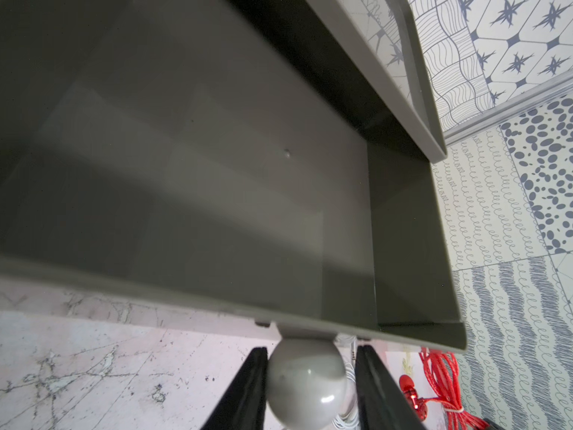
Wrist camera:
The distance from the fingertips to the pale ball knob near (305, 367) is 1.5 centimetres.
